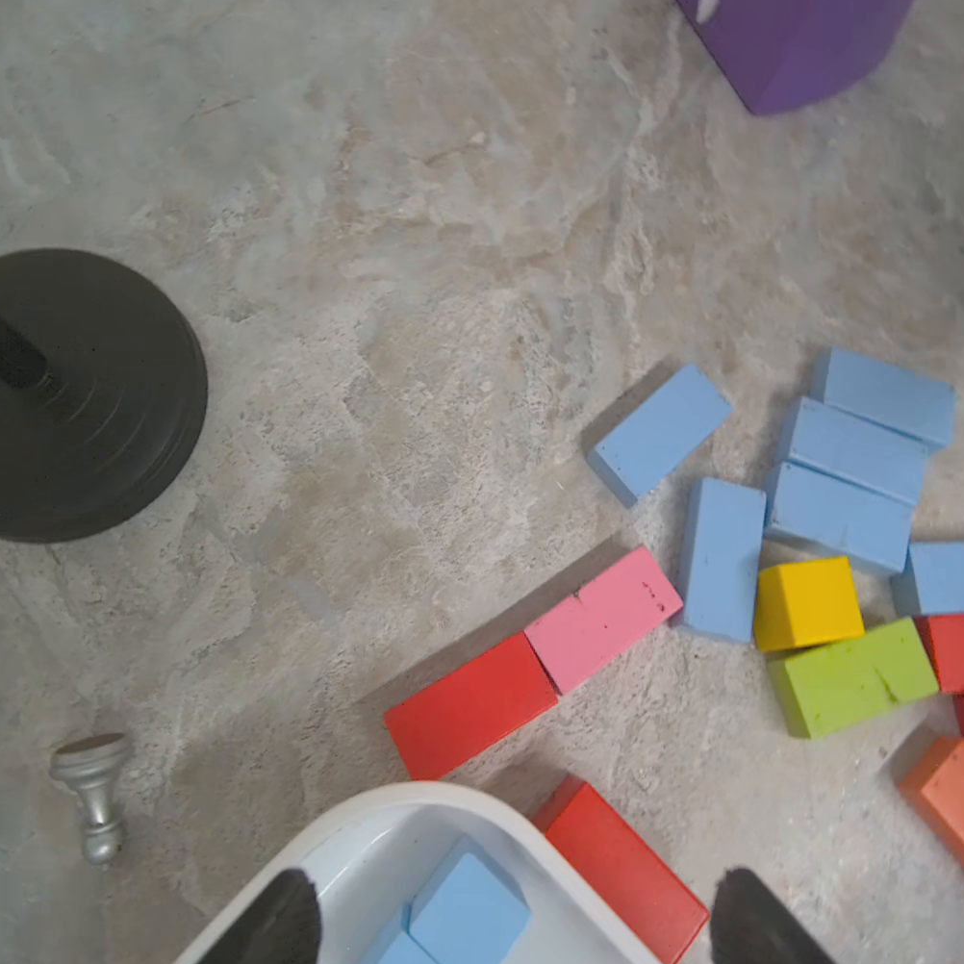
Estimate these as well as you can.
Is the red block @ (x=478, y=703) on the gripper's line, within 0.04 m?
Nope
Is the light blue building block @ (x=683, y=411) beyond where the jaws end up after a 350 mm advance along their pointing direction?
Nope
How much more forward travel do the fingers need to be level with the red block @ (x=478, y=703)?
0.120 m
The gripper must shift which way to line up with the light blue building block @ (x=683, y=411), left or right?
Right
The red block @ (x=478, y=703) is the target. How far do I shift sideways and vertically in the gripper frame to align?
0.015 m left and 0.072 m down
